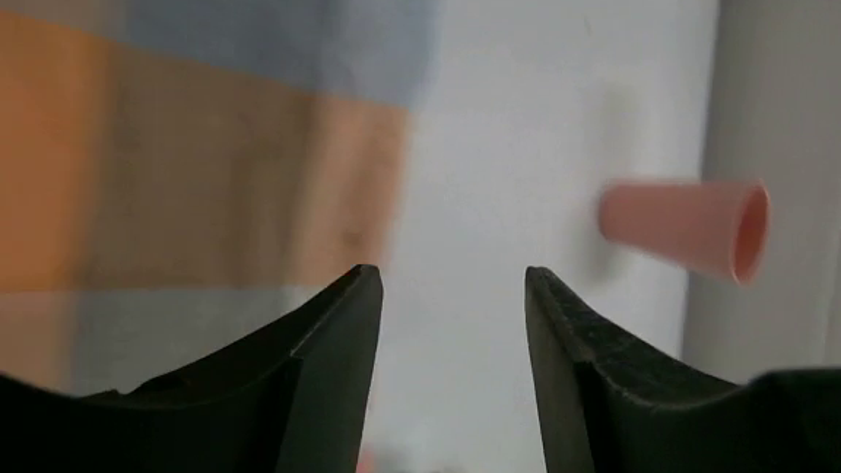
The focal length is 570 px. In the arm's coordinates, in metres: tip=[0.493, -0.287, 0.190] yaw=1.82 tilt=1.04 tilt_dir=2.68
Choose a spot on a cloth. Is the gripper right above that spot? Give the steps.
Cloth: pixel (219, 16)
Spot straight below the gripper: (197, 211)
Gap right in the picture: about 0.014 m
Gap up in the picture: about 0.083 m
Picture right, in the arm's axes = (cos(yaw), sin(yaw)) = (cos(1.82), sin(1.82)) = (-0.247, 0.969)
Picture up, in the arm's axes = (-sin(yaw), cos(yaw)) = (-0.969, -0.247)
Move = gap right * picture right + gap up * picture up = 0.014 * (-0.247, 0.969) + 0.083 * (-0.969, -0.247) = (-0.084, -0.007) m
Goal = tip + move = (0.493, -0.287) + (-0.084, -0.007) = (0.409, -0.294) m
Distance to move = sqrt((-0.084)^2 + (-0.007)^2) = 0.084 m
Lined up (within 0.02 m)? 0.084 >= 0.02, so no
